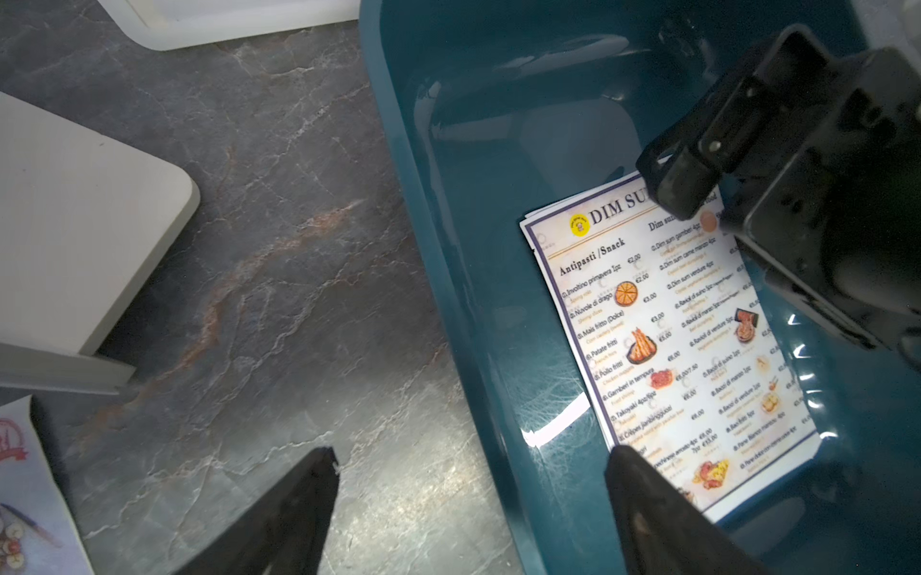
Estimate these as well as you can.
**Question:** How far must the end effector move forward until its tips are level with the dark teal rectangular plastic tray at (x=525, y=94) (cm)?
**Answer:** 15.7

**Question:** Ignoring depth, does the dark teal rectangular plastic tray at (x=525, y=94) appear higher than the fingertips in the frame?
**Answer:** yes

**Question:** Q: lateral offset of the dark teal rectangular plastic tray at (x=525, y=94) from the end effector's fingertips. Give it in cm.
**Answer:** right by 3.7

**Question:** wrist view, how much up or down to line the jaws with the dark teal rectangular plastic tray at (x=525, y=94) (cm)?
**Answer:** up by 9.5

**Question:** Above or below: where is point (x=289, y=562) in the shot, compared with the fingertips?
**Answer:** below

